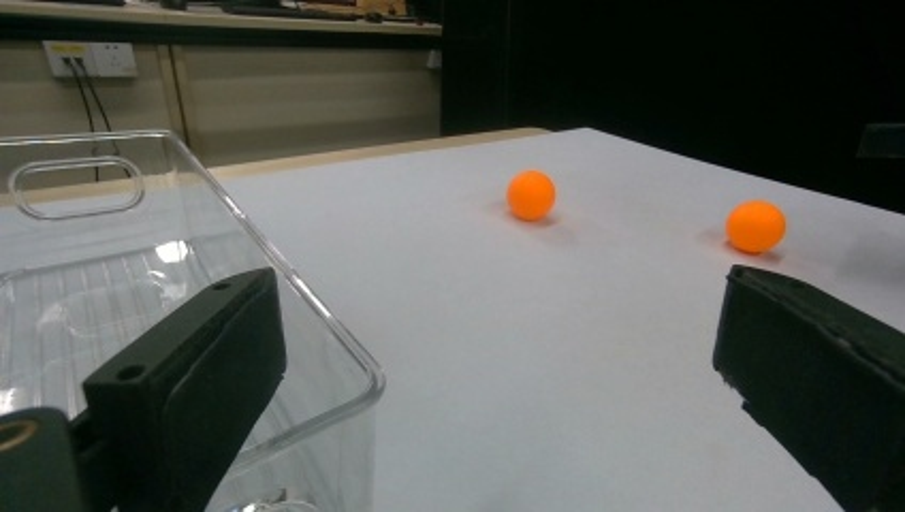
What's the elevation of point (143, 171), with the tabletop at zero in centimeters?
4.8 centimeters.
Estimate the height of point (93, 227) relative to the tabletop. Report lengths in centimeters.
1.8 centimeters.
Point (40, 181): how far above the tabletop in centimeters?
4.5 centimeters.
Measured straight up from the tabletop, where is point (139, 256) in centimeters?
0.0 centimeters.
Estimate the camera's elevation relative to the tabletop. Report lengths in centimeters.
15.6 centimeters.
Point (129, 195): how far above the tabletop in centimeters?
3.4 centimeters.
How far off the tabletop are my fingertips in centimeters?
9.5 centimeters.
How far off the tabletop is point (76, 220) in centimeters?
2.4 centimeters.
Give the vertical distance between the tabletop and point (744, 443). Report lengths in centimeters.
0.0 centimeters.
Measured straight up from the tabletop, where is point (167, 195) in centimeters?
3.1 centimeters.
